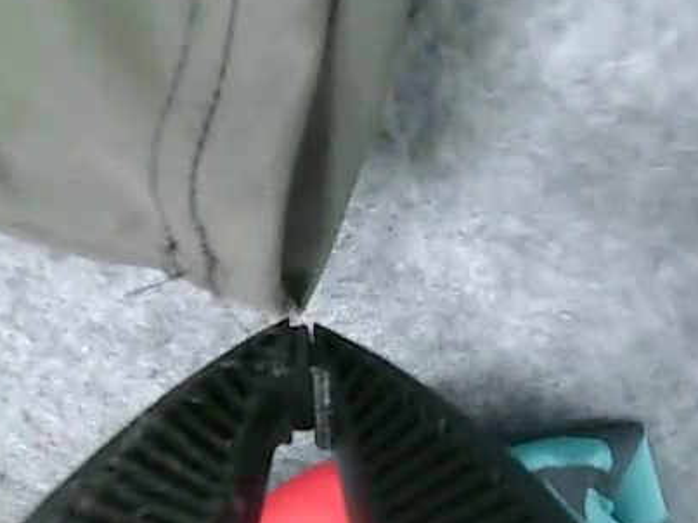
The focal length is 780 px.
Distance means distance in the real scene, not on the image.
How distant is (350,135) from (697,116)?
0.062 m

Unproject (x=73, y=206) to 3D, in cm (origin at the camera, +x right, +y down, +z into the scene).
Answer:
(-5.8, -1.2, 16.7)

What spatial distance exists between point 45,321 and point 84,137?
0.199 ft

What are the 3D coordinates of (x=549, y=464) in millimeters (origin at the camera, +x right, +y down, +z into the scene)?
(48, 49, 189)

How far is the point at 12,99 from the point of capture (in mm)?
156

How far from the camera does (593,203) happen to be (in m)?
0.154

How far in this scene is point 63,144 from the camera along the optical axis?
0.158 metres

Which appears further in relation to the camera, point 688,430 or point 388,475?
point 688,430

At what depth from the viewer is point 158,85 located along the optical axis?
148 millimetres

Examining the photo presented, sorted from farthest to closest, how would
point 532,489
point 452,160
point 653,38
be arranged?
point 452,160, point 653,38, point 532,489

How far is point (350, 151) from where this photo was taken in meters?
0.147

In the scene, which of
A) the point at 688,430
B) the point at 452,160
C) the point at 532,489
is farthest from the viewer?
the point at 688,430

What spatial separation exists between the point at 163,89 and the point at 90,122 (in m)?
0.017

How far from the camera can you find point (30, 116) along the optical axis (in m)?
0.156

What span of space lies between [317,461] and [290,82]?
108mm

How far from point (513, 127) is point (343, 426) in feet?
0.225

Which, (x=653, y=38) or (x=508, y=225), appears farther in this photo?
(x=508, y=225)

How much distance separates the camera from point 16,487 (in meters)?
0.233

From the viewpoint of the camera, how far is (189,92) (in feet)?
0.475

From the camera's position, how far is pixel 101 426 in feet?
0.700

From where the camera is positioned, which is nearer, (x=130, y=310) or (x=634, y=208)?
(x=634, y=208)

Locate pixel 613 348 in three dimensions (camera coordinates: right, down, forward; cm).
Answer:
(5.9, 1.9, 17.4)

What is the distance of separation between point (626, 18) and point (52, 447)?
0.597ft
